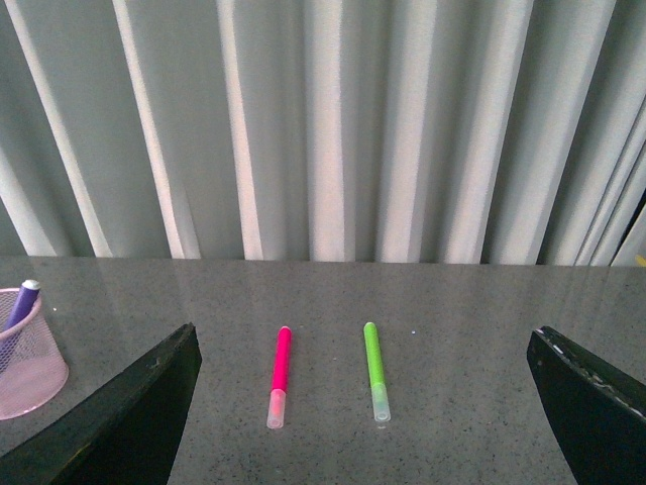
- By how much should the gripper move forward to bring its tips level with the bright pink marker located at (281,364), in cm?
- Roughly 24.6 cm ahead of the tips.
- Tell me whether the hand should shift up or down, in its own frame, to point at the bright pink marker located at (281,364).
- The gripper should go down.
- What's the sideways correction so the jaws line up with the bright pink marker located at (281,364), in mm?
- I'd say 56 mm to the left.
